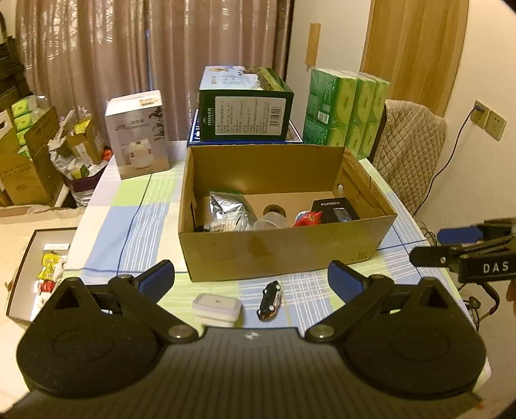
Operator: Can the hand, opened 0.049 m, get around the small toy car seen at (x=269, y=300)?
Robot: Yes
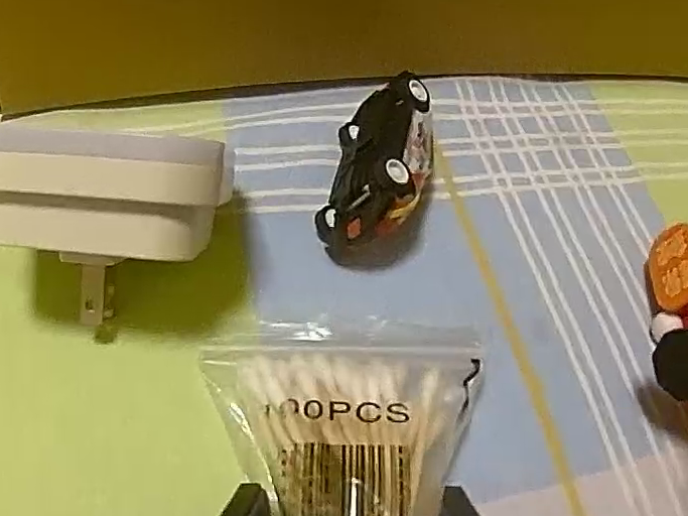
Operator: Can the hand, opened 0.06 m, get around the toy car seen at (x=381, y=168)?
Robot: Yes
